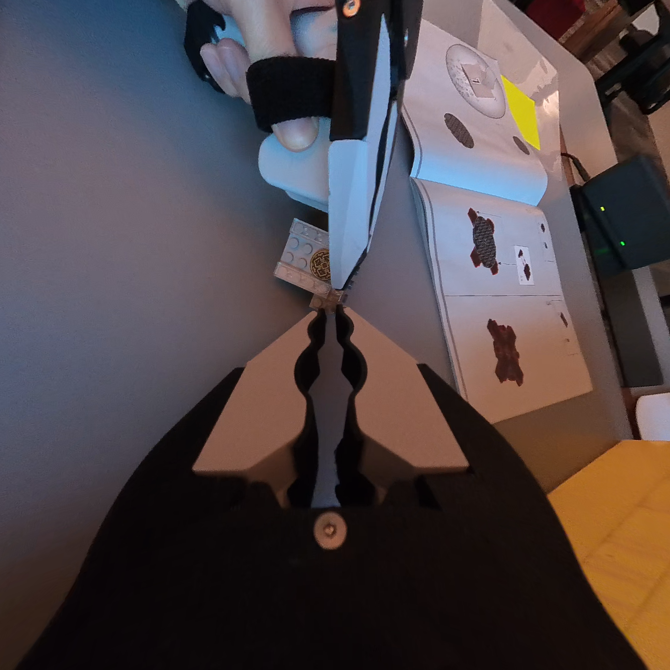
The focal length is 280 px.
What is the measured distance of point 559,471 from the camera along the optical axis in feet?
0.744

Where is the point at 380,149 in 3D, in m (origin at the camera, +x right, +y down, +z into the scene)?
(0.024, -0.096, 0.146)

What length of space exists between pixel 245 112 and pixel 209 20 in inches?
1.53

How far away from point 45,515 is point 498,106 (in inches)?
18.64

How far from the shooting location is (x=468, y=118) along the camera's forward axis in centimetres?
27.4

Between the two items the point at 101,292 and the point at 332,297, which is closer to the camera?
the point at 101,292

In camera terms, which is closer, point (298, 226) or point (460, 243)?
point (298, 226)

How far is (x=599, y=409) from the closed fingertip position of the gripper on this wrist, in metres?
0.296

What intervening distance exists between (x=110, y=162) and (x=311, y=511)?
17.4 cm

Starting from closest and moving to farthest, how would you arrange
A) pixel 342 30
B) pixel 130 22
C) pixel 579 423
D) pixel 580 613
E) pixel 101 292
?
pixel 580 613 < pixel 342 30 < pixel 101 292 < pixel 130 22 < pixel 579 423

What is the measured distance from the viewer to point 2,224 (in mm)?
112

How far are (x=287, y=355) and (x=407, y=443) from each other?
0.051m

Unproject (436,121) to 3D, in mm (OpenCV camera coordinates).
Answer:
(89, -187, 246)

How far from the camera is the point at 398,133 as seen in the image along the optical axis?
229 millimetres

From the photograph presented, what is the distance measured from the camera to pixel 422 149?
0.725ft

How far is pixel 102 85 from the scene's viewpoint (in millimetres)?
139

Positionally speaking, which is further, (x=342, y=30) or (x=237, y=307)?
(x=237, y=307)

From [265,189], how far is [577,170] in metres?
0.435

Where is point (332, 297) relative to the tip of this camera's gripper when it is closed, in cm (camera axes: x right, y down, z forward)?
(0.0, -0.8, 0.6)

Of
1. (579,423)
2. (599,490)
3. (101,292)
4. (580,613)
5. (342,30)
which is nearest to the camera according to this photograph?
(580,613)

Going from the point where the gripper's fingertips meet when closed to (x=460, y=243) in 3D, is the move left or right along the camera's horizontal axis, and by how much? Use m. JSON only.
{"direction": "right", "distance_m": 0.104}

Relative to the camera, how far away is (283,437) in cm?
7.1

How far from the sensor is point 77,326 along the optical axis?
11.6 cm

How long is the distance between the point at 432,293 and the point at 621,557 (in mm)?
170

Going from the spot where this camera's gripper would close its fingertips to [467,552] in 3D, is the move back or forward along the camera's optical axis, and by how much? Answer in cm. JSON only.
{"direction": "back", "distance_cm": 10.6}

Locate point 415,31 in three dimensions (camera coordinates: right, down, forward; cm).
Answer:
(4.1, -15.3, 14.1)

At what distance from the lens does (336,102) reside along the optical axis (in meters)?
0.108
